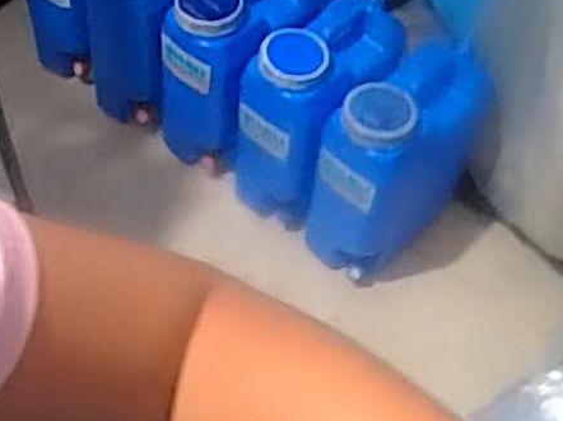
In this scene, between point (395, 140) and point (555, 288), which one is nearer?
point (395, 140)

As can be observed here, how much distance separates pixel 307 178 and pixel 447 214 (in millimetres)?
334

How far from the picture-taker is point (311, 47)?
4.996 feet

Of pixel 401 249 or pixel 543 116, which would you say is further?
pixel 401 249

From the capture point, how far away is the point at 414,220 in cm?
187.9

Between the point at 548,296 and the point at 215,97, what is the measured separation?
2.420 feet

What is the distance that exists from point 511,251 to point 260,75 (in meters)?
0.63

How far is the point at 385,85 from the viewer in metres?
1.47

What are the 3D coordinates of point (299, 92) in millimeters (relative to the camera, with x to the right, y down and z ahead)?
(32, -203, 1476)

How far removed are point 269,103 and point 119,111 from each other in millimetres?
538

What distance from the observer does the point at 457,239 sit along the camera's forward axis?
1.80 metres

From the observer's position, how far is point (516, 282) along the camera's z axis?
1.70m

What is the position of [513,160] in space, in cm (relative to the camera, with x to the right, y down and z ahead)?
(43.2, -9.3, 160.9)

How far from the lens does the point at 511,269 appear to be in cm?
171.4

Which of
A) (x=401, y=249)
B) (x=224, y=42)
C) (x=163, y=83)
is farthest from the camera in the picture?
(x=401, y=249)

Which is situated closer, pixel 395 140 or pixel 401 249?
pixel 395 140

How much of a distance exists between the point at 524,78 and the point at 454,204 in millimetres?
383

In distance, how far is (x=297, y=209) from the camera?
1.78 metres

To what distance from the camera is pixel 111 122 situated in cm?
195.8

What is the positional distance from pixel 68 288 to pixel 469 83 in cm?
138.6

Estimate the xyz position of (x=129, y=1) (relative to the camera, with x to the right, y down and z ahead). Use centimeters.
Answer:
(-29.2, -40.0, 163.4)

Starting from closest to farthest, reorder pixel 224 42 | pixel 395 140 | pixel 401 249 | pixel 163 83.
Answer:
pixel 395 140
pixel 224 42
pixel 163 83
pixel 401 249

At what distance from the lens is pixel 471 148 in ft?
5.48
